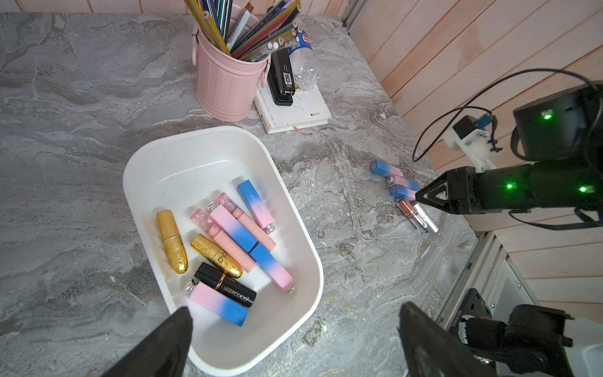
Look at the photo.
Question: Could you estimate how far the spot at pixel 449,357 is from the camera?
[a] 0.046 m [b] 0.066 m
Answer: b

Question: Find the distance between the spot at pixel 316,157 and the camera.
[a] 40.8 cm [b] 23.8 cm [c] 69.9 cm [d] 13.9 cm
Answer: a

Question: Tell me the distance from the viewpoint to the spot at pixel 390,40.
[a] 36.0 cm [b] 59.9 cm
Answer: b

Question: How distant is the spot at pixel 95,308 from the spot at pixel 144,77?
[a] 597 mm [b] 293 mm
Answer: b

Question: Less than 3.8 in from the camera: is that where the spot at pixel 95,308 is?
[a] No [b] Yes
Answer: a

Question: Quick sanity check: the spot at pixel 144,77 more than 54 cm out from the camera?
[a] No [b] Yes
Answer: a

